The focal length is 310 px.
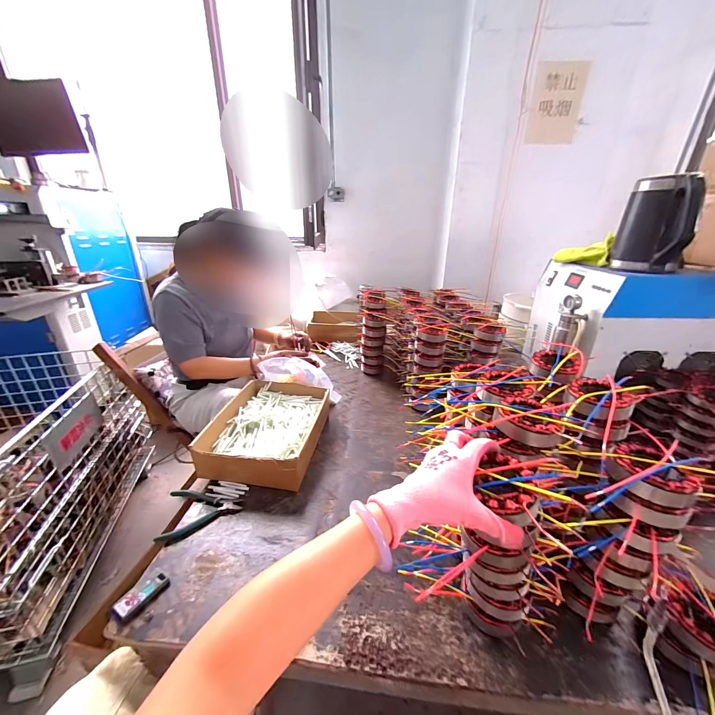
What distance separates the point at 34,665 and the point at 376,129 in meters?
2.450

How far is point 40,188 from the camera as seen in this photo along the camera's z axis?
140.5cm

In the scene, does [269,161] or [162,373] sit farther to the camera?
[269,161]

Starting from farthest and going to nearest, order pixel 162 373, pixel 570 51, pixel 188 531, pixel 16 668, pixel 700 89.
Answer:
pixel 700 89 > pixel 570 51 > pixel 162 373 > pixel 16 668 > pixel 188 531

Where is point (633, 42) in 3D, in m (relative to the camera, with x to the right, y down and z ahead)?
(1.076, -1.227, 1.215)

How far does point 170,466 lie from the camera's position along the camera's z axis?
4.963 feet

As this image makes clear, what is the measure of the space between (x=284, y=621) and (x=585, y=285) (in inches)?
40.81

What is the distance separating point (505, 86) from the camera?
1307mm

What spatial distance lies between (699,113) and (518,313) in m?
1.510

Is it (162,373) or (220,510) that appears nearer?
(220,510)

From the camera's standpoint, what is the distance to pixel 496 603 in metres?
0.426

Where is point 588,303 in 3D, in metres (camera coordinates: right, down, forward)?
(0.640, -0.150, 0.865)

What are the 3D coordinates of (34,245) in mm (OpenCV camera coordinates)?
(-1393, -484, 1345)

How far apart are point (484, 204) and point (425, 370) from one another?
101.0 cm

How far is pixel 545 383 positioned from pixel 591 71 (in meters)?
1.604

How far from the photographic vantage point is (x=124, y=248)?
1884 mm

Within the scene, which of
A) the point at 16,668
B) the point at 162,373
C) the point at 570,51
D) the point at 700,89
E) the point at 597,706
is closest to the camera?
the point at 597,706

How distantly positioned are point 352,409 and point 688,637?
751 millimetres

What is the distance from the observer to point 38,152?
1621 millimetres

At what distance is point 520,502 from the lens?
33.1 cm

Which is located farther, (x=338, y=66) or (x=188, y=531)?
(x=338, y=66)

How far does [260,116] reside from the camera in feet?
6.178

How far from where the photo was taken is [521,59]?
1.268m
